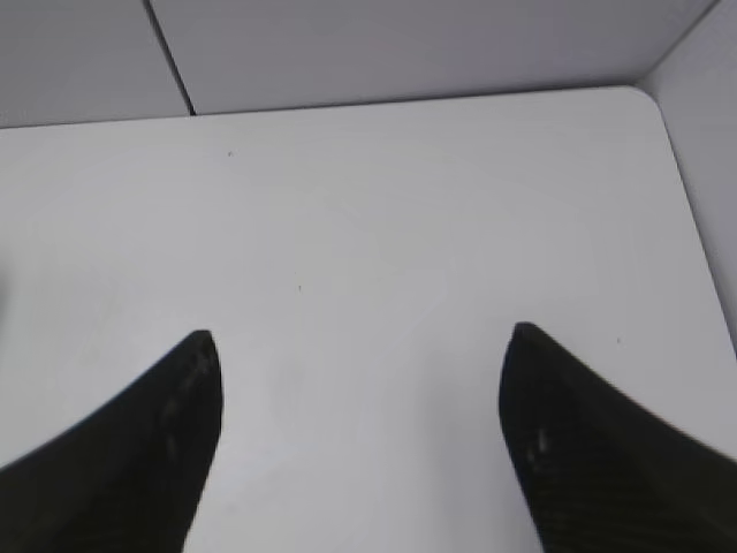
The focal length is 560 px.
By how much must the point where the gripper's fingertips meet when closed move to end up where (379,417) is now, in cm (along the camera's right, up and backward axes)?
(0.7, -9.0, -28.2)

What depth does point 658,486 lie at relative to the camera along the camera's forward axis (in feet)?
0.221

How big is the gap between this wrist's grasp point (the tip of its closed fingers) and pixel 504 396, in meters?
0.030

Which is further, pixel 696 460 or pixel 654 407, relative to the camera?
pixel 654 407

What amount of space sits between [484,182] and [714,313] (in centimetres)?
20.2

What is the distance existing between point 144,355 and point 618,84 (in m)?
0.447

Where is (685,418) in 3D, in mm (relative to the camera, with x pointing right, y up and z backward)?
(230, -119, -417)

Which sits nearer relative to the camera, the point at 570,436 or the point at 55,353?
the point at 570,436

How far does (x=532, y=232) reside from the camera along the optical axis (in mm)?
445

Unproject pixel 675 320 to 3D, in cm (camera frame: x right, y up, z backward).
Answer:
(23.2, -5.0, -43.4)

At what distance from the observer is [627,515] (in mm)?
74

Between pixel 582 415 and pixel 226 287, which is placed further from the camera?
pixel 226 287

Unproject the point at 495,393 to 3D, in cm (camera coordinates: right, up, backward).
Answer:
(9.1, -10.0, -41.3)

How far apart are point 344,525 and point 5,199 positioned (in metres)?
0.343

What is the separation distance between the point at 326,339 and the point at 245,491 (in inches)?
4.53

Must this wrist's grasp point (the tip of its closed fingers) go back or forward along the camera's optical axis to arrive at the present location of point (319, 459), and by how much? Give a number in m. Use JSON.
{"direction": "forward", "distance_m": 0.273}

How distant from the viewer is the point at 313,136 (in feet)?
1.490

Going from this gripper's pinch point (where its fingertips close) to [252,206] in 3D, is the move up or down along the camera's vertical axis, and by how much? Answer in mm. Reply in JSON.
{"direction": "up", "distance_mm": 63}

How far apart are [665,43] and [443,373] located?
30.8 centimetres

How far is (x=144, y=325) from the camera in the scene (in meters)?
0.409

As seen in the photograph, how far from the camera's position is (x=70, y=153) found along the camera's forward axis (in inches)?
17.24

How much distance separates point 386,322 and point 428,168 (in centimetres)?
12.9

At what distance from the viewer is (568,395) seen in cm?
9.2

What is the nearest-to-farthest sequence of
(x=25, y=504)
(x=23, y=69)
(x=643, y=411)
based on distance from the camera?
(x=25, y=504)
(x=643, y=411)
(x=23, y=69)

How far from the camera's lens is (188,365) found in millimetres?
99

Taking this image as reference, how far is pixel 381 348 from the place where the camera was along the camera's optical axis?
415 millimetres

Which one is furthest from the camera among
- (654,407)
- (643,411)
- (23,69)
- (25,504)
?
(654,407)
